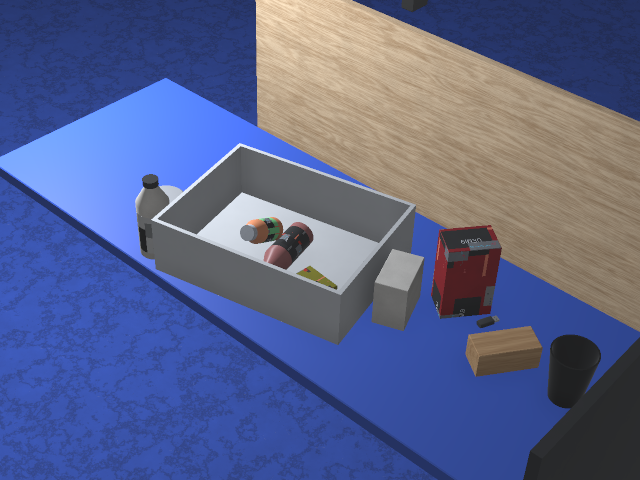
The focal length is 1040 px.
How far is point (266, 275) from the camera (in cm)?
184.2
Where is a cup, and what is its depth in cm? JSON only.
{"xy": [567, 378], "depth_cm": 169.1}
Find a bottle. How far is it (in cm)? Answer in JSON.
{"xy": [289, 245], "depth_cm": 197.8}
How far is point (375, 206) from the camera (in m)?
2.021
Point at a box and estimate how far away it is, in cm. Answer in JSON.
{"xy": [397, 289], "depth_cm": 182.4}
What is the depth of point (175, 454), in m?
2.468
